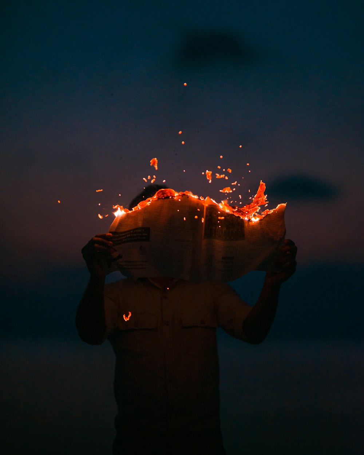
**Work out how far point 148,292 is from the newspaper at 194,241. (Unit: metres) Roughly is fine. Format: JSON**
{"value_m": 0.27}

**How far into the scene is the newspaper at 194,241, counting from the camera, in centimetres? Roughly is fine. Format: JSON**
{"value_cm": 161}

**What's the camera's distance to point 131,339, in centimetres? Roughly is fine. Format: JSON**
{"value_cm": 161}

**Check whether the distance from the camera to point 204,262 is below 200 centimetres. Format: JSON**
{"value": true}

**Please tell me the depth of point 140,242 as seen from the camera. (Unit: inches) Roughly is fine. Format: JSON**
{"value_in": 63}

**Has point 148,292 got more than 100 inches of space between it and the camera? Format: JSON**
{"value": false}

